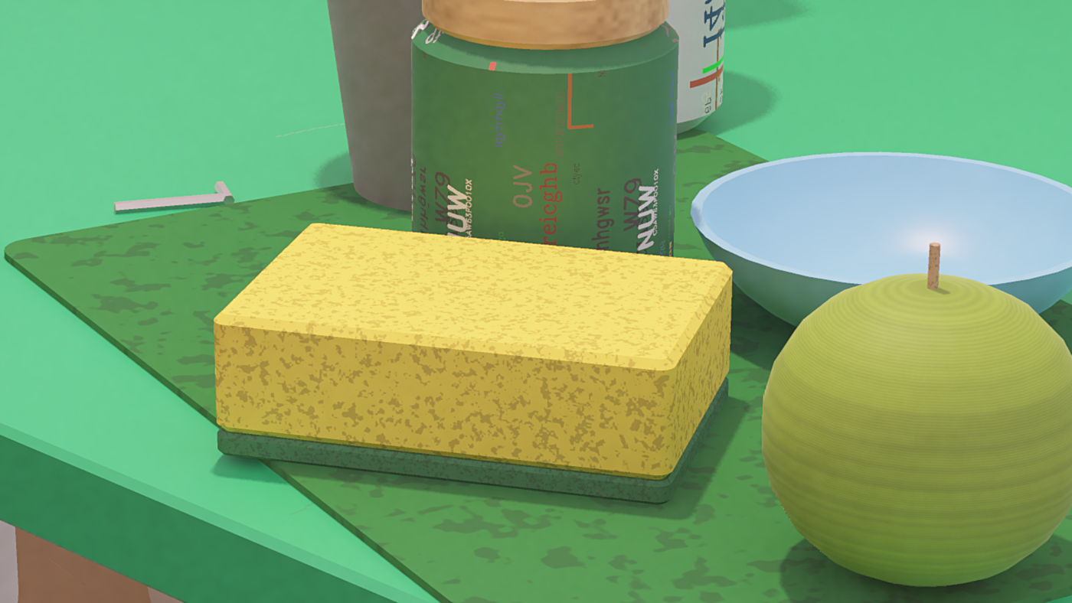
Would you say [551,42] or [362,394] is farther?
[551,42]

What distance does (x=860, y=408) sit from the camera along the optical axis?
678 mm

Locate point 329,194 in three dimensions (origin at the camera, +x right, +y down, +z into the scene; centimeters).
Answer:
(-6.3, -3.3, 96.6)

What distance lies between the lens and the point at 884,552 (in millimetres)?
687

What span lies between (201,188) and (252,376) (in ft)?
0.72

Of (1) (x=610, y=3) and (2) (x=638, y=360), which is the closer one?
(2) (x=638, y=360)

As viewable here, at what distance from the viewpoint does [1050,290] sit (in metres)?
0.83

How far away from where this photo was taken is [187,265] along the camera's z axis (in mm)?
906

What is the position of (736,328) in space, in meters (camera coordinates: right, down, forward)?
(0.054, 0.007, 0.862)

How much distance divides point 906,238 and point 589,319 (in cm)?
16.9

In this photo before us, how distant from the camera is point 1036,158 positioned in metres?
1.01

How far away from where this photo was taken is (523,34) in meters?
0.81

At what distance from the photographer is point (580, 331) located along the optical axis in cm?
75.6

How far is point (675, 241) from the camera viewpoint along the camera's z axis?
92.9 centimetres

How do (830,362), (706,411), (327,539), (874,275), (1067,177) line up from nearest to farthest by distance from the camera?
(830,362), (327,539), (706,411), (874,275), (1067,177)

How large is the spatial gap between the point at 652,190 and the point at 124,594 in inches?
44.50

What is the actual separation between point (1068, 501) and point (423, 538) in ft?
0.48
